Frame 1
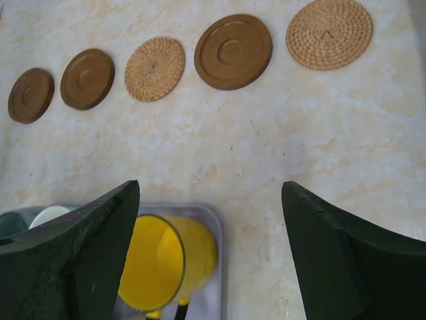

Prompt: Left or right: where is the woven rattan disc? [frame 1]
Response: right

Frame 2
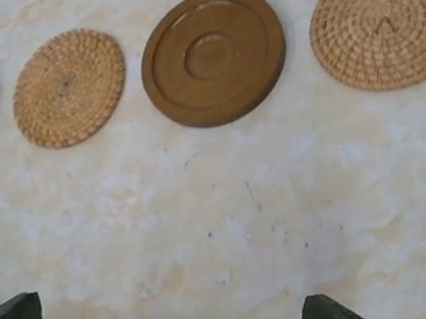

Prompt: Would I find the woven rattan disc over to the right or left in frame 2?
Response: right

